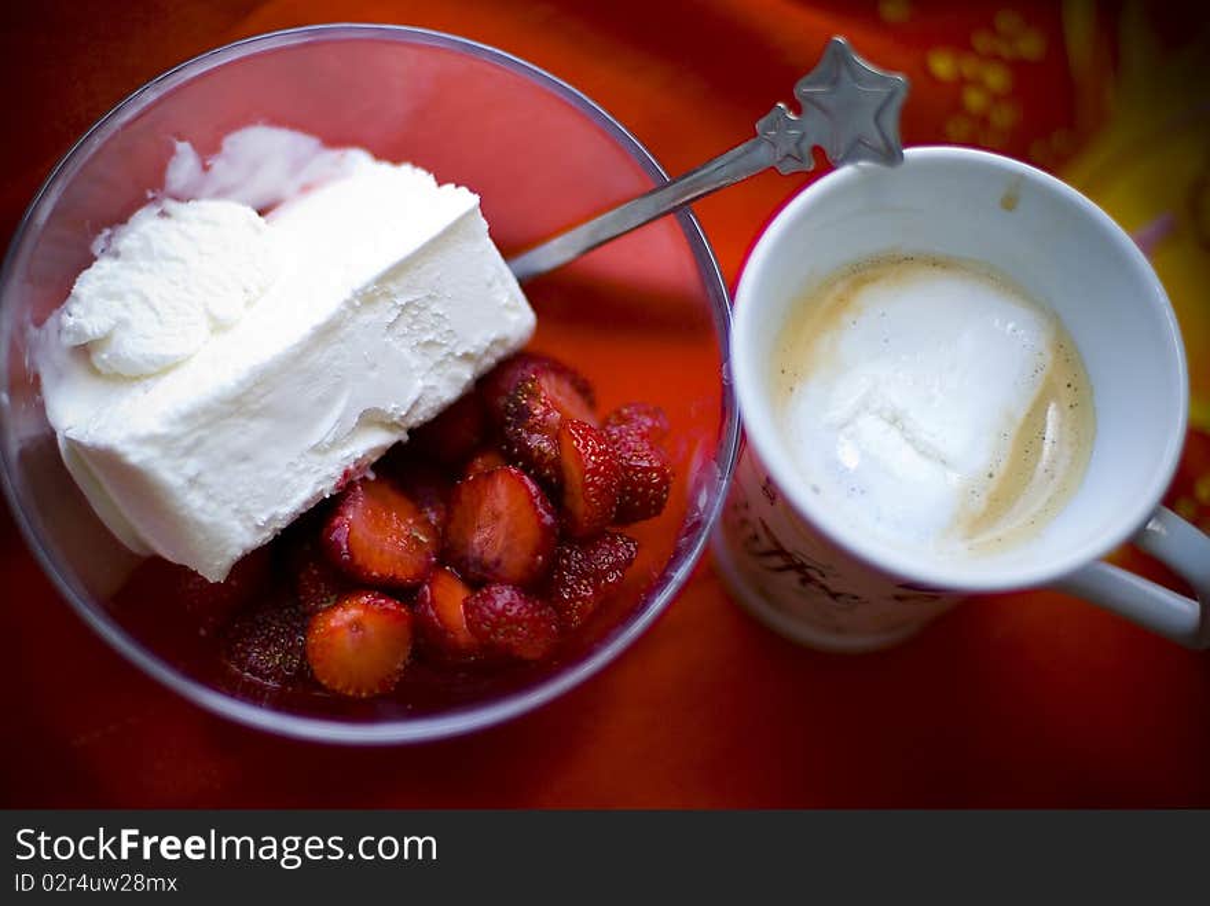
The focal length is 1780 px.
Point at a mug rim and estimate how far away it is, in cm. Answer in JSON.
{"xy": [904, 557], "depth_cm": 29.5}
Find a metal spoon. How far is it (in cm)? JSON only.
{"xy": [778, 142], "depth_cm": 32.1}
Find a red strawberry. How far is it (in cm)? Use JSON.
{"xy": [499, 528], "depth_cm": 33.3}
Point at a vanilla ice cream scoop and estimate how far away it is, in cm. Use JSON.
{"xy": [267, 345], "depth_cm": 32.4}
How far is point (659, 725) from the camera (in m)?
0.365
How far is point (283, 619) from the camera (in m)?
0.342
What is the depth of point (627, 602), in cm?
34.9
